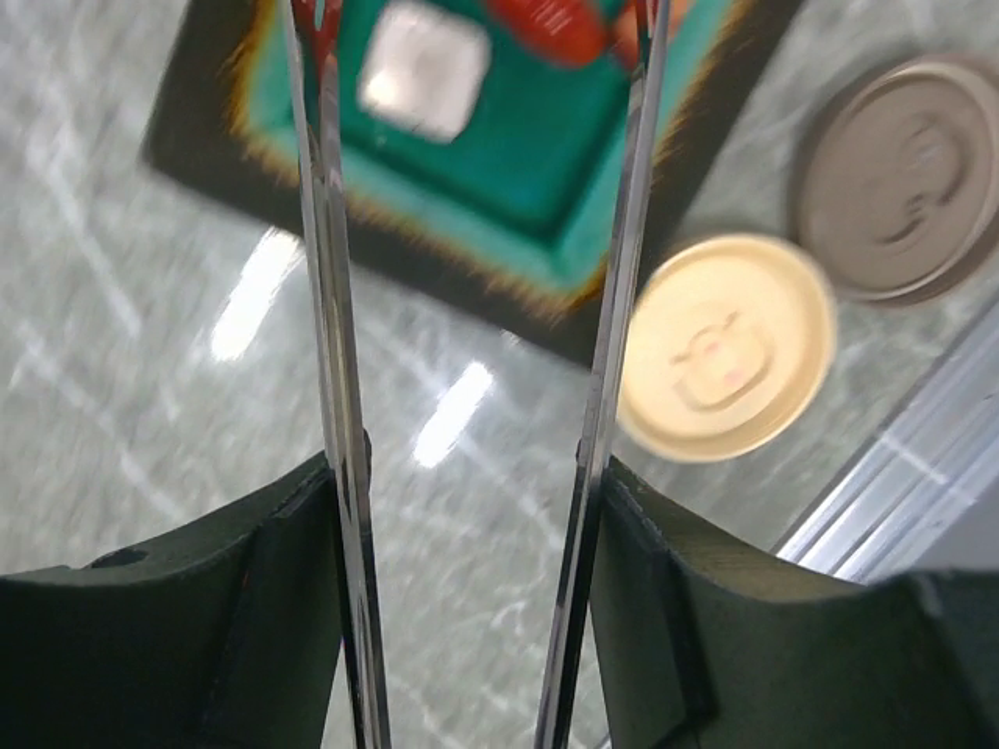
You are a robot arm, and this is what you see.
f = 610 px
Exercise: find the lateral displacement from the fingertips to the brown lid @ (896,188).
Roughly 7.8 inches right for the brown lid @ (896,188).
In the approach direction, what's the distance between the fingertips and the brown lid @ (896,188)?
About 7.1 inches along the axis.
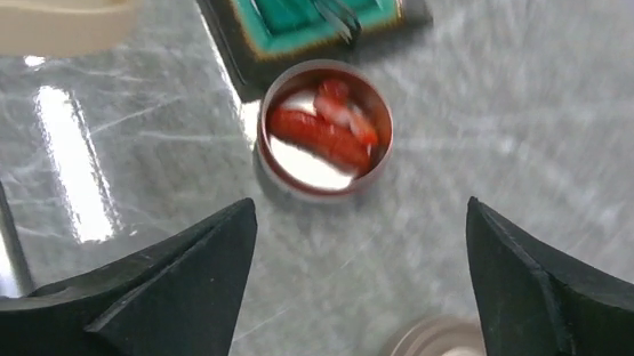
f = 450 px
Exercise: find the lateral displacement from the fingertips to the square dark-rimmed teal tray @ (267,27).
Roughly 3.8 inches left for the square dark-rimmed teal tray @ (267,27).
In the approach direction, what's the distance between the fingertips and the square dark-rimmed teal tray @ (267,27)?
About 11.1 inches along the axis.
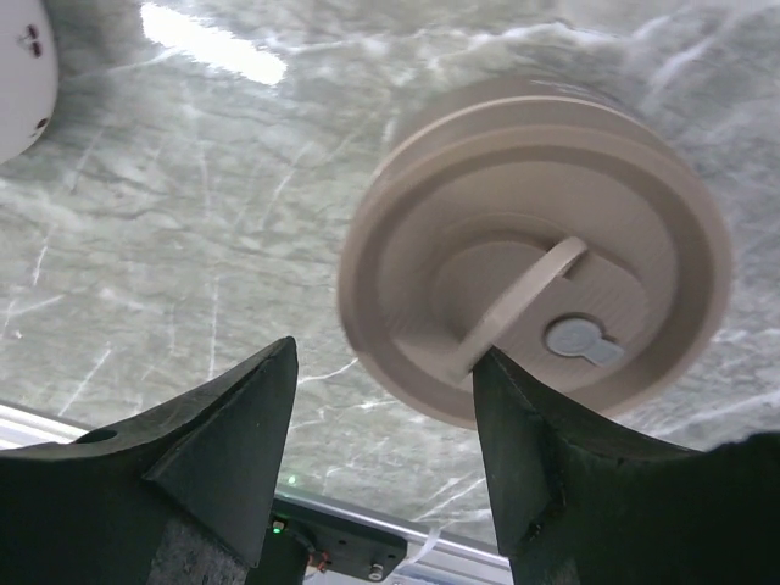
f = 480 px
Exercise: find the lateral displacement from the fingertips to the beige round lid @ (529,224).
Roughly 1.6 inches right for the beige round lid @ (529,224).
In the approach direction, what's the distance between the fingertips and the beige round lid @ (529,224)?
About 0.7 inches along the axis.
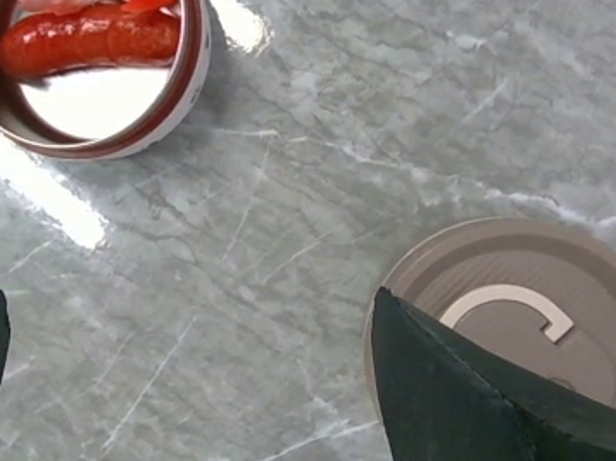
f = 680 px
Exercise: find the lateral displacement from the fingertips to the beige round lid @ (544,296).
Roughly 5.3 inches right for the beige round lid @ (544,296).
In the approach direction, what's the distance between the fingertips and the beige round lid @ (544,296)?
About 2.6 inches along the axis.
